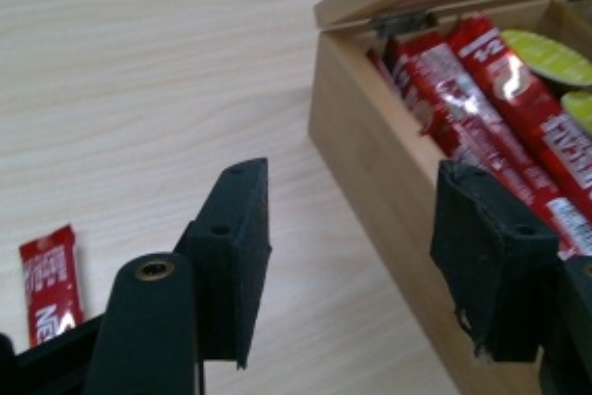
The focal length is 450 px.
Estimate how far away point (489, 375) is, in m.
0.17
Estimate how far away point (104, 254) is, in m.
0.22
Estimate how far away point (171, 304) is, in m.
0.06
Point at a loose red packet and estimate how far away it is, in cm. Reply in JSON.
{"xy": [50, 277], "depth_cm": 20.1}
